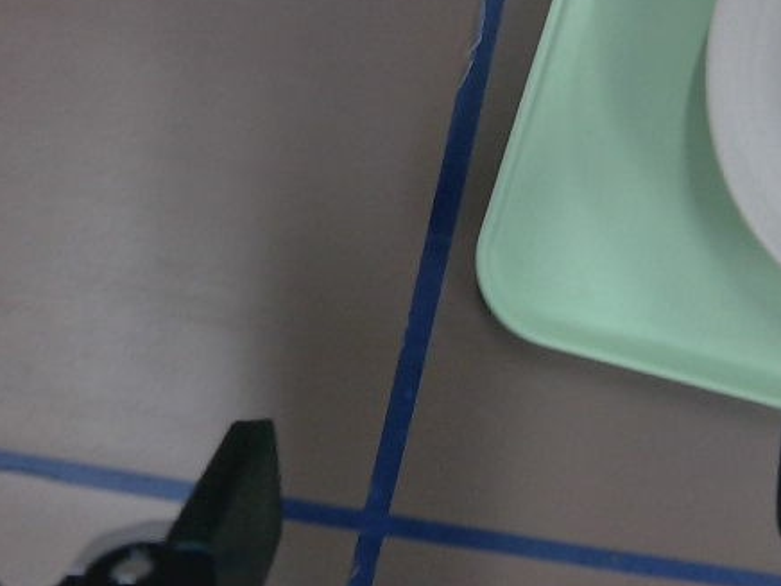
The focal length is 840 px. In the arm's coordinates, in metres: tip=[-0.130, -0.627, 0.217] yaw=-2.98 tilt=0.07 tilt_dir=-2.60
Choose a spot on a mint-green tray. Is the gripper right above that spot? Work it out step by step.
Mint-green tray: at (620, 258)
Where the gripper would land: (480, 277)
Error right in the picture ≈ 0.052 m
Error up in the picture ≈ 0.004 m
Picture right, in the arm's axes = (cos(yaw), sin(yaw)) = (cos(-2.98), sin(-2.98)) = (-0.987, -0.161)
Picture up, in the arm's axes = (-sin(yaw), cos(yaw)) = (0.161, -0.987)
Move = error right * picture right + error up * picture up = 0.052 * (-0.987, -0.161) + 0.004 * (0.161, -0.987) = (-0.051, -0.012) m
Target = tip + move = (-0.130, -0.627) + (-0.051, -0.012) = (-0.181, -0.639) m
Length of the move = sqrt((-0.051)^2 + (-0.012)^2) = 0.052 m
Lined up (within 0.02 m)? 0.052 >= 0.02, so no
